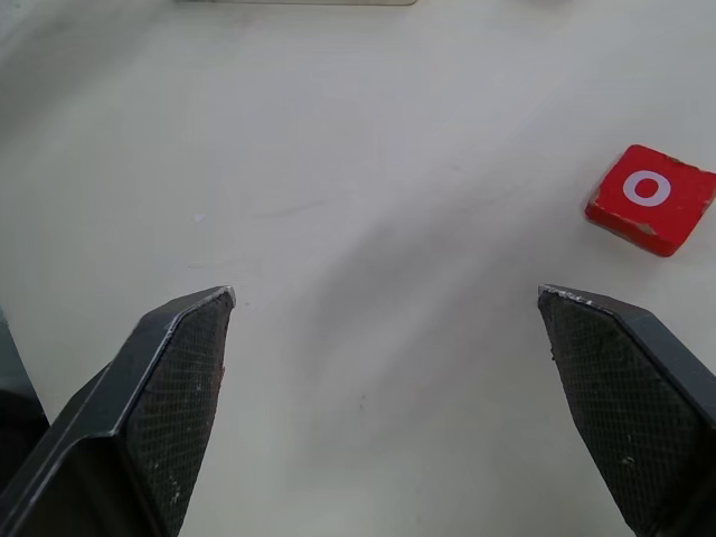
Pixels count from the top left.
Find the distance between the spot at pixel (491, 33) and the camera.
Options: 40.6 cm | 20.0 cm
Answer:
20.0 cm
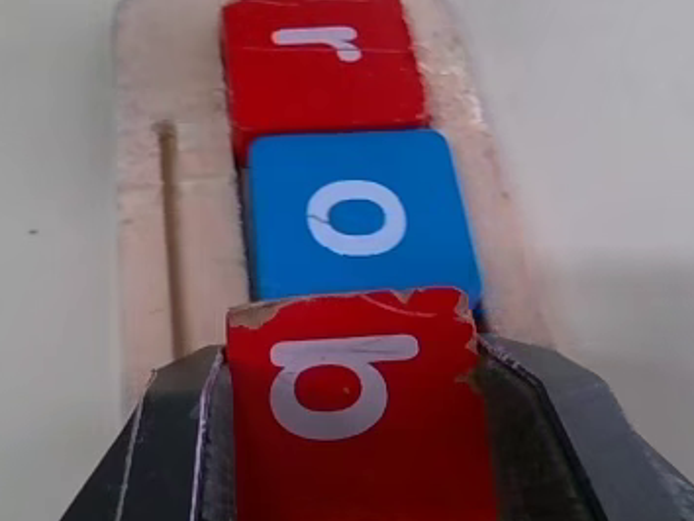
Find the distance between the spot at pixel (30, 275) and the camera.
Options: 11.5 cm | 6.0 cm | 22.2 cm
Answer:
11.5 cm
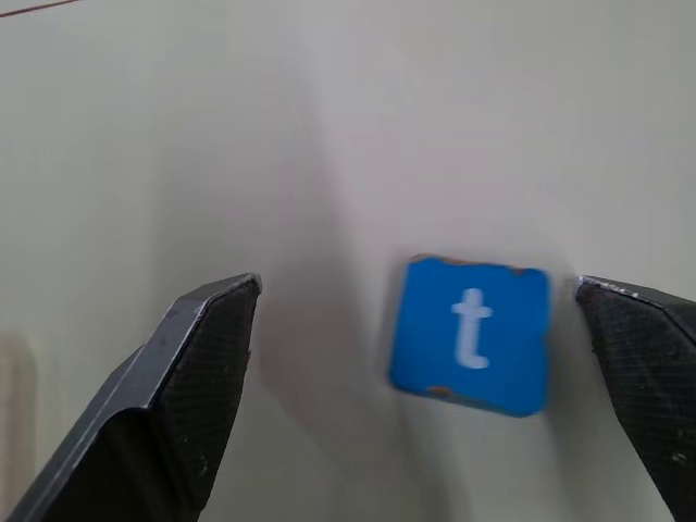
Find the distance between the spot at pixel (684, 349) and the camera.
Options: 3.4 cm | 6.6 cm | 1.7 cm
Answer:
6.6 cm
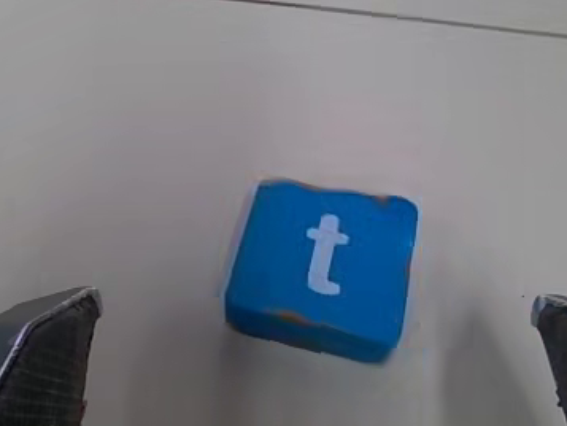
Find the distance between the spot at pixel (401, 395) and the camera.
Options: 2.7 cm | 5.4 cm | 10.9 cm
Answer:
10.9 cm
